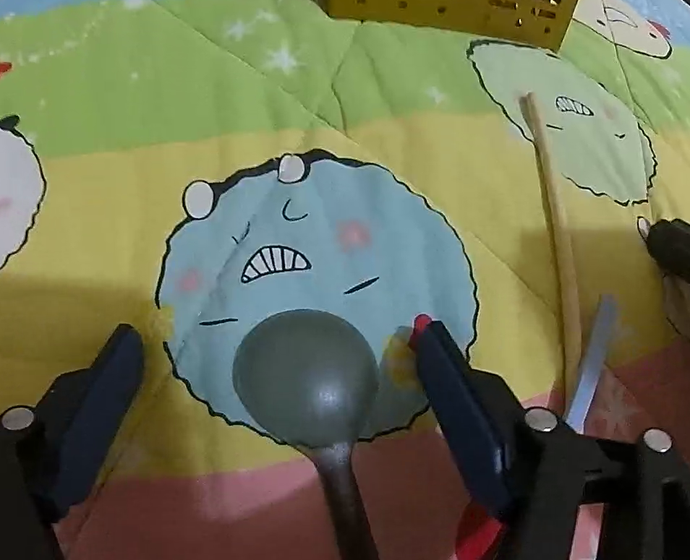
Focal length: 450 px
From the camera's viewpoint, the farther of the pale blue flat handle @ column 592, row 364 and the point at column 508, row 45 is the point at column 508, row 45.
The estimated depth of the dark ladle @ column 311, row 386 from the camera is 5 inches.
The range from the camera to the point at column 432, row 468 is 4 inches.
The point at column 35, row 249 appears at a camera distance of 5 inches.
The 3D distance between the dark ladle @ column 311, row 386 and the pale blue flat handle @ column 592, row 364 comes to 3 inches.
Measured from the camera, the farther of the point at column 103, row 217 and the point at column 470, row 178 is the point at column 470, row 178.
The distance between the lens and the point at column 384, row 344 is 5 inches.
